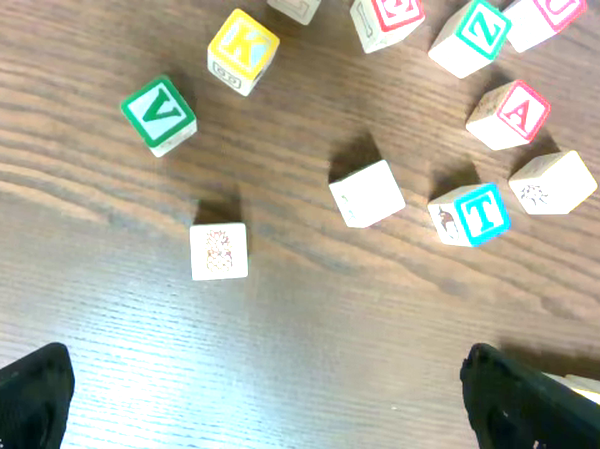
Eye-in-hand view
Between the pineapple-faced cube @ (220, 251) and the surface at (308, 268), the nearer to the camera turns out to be the pineapple-faced cube @ (220, 251).
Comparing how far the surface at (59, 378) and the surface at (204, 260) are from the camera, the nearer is the surface at (59, 378).
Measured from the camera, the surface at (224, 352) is 252 mm away.
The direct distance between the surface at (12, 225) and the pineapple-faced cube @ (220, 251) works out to 126 mm.
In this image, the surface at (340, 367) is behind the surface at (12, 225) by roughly 48 mm.
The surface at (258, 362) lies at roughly 257 mm from the camera.
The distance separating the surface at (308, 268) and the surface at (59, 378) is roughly 187 mm.
